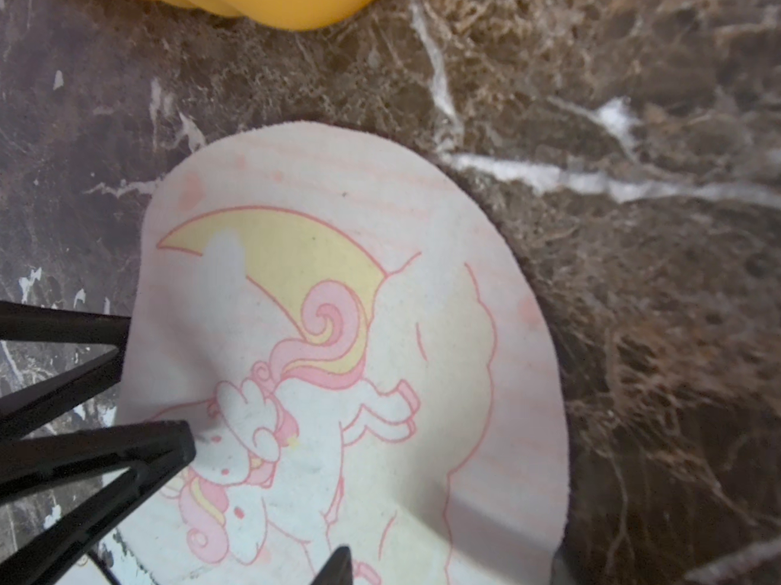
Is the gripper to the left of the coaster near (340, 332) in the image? no
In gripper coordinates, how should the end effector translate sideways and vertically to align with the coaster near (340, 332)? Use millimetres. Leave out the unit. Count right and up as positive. -38, 25
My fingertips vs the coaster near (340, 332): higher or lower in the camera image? lower
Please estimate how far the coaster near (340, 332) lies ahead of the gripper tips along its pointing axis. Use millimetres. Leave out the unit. 42
